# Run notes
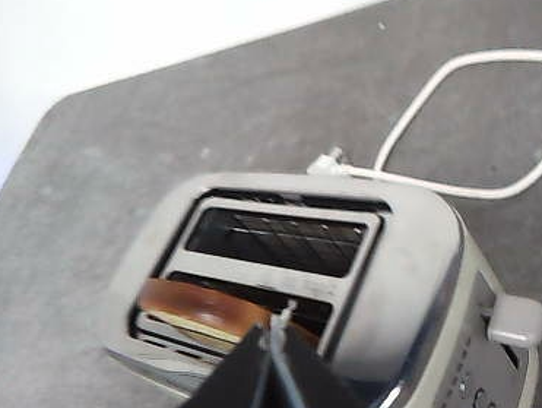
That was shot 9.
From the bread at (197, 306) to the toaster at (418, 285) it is 12 centimetres.
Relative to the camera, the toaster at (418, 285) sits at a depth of 33 centimetres.
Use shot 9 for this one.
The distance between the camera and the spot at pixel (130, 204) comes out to 84 centimetres.
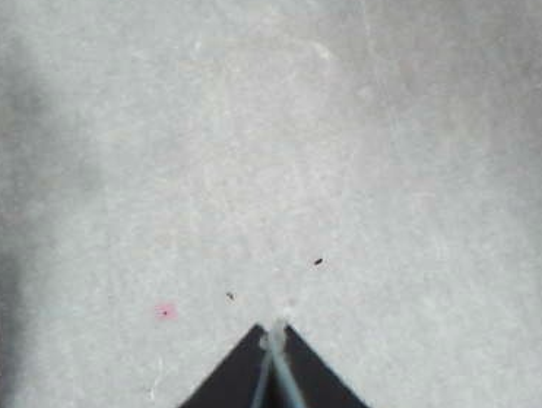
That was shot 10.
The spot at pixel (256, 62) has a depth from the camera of 39 centimetres.
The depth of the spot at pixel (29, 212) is 38 centimetres.
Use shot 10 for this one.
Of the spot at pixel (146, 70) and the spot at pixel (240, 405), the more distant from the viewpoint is the spot at pixel (146, 70).
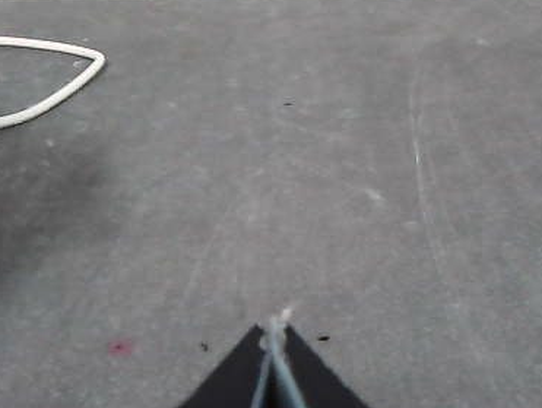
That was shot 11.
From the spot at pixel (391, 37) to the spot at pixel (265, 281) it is 36 centimetres.
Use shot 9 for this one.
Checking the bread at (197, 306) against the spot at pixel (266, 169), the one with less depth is the bread at (197, 306).
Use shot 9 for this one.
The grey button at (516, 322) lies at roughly 34 centimetres from the camera.
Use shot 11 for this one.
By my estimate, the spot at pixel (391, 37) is 60 centimetres from the camera.
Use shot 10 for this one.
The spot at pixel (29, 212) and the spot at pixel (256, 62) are 16 centimetres apart.
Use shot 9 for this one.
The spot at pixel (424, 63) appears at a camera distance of 69 centimetres.
